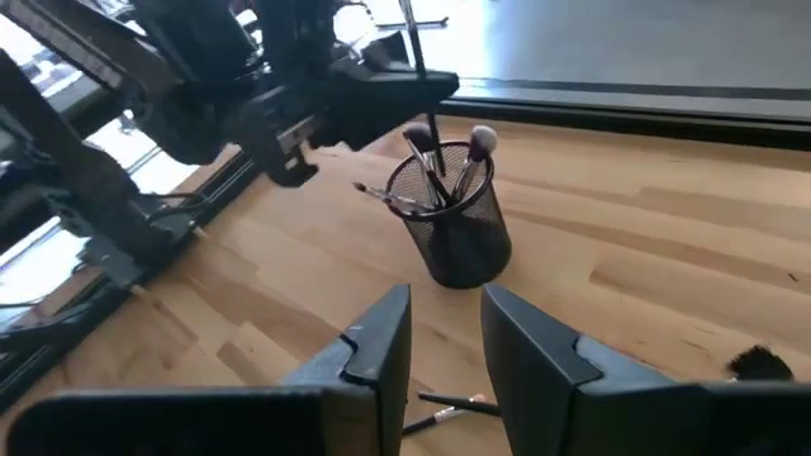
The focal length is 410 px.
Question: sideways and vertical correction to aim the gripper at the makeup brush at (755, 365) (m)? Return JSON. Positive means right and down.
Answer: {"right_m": 0.197, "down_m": 0.109}

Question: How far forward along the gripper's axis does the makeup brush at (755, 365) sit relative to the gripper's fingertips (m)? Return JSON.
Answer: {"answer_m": 0.108}

